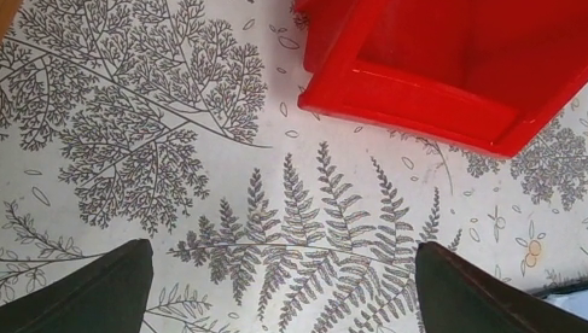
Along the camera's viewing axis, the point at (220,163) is 0.231 metres out.
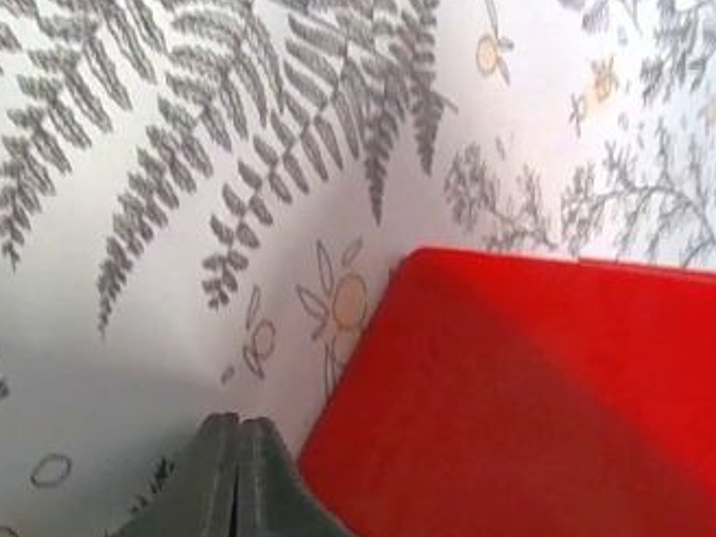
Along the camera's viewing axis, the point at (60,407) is 0.123 metres out.
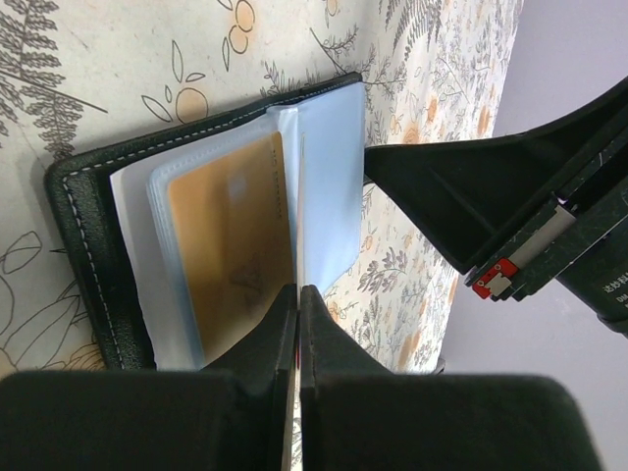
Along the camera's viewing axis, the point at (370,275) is 0.292 metres out.
